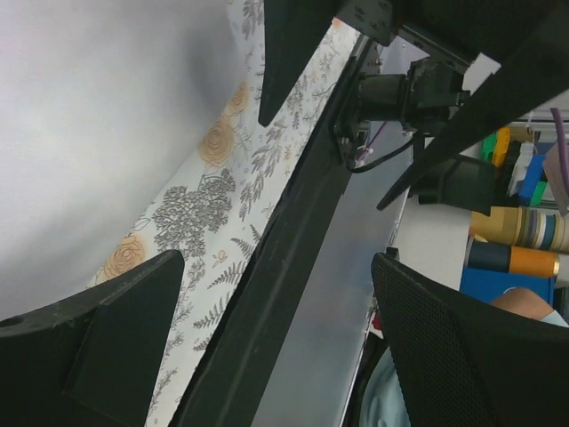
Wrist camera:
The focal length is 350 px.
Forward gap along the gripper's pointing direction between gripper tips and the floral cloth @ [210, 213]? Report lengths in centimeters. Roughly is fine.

approximately 8cm

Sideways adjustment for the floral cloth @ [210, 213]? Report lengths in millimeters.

left by 49mm

